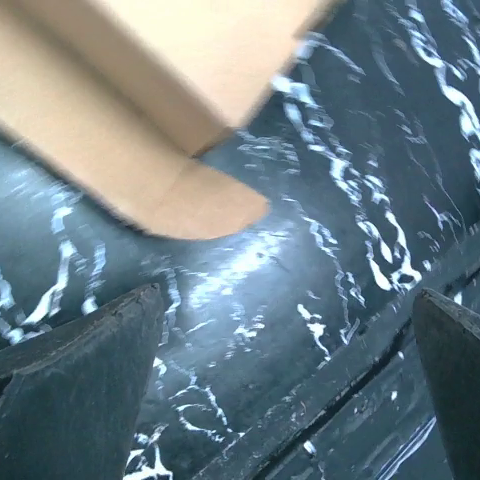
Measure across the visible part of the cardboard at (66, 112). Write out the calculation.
Actual size ≈ 4.8 cm
Endpoints: (37, 154), (92, 77)
Size in the image = √((92 - 37)² + (154 - 77)²) = 95 px
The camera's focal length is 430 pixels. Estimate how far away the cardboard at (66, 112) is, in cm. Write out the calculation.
Distance from the camera = focal length × actual size / size in the image = 430 × 4.8 / 95 = 21.7 cm
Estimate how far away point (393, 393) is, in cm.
32.6
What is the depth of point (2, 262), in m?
0.205
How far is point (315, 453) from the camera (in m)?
0.292
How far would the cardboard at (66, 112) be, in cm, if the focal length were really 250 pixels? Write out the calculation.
Distance from the camera = focal length × actual size / size in the image = 250 × 4.8 / 95 = 12.6 cm
